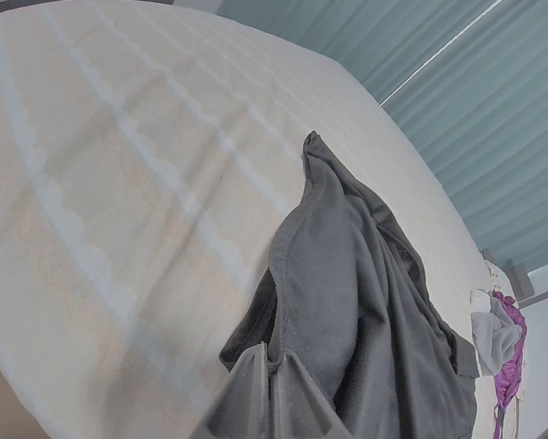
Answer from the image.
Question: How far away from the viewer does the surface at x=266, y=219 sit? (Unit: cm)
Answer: 18.7 cm, roughly.

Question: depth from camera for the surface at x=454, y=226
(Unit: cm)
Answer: Looks like 75.9 cm.

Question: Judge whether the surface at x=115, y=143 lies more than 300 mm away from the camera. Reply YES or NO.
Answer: NO

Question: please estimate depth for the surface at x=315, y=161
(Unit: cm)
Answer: 25.9 cm from the camera.

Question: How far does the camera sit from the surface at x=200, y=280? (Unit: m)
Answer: Its depth is about 0.131 m.

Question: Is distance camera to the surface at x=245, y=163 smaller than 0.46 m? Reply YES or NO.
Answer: YES

